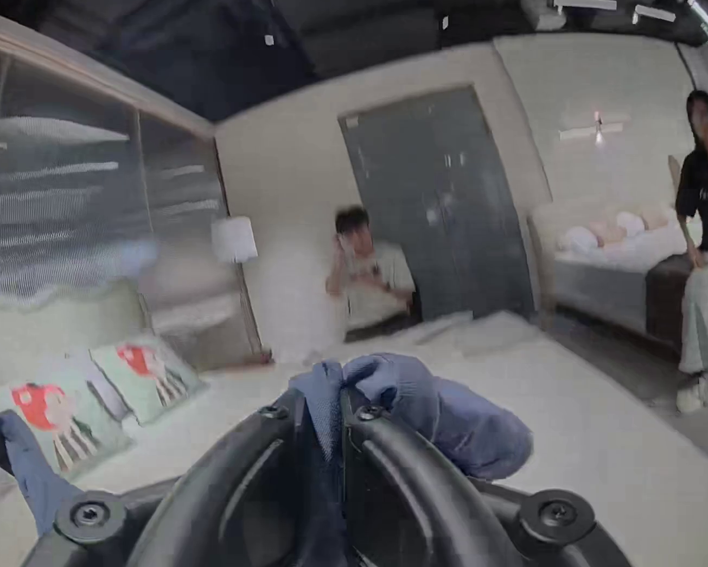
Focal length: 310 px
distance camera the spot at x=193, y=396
Relative to the camera, the spot at x=193, y=396 sits at a depth of 1.19 meters.

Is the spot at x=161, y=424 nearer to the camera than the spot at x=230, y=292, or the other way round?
Looking at the spot at x=230, y=292 and the spot at x=161, y=424, what sits nearer the lens is the spot at x=161, y=424.

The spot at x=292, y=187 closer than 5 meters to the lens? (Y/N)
Y

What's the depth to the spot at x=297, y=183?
From the viewpoint of this photo, the spot at x=297, y=183 is 2.93 meters away.

